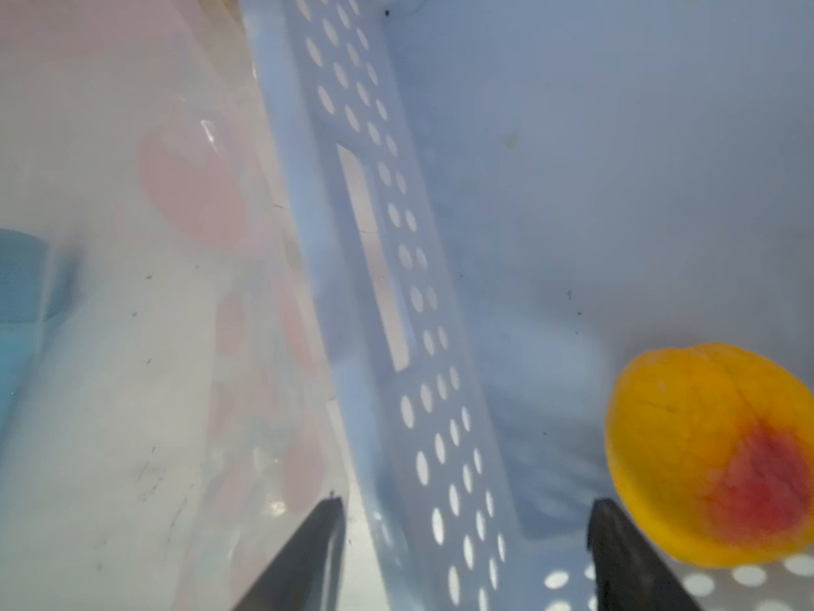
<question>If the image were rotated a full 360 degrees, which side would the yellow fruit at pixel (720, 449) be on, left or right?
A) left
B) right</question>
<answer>B</answer>
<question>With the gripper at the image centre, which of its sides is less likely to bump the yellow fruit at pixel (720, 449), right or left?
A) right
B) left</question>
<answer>B</answer>
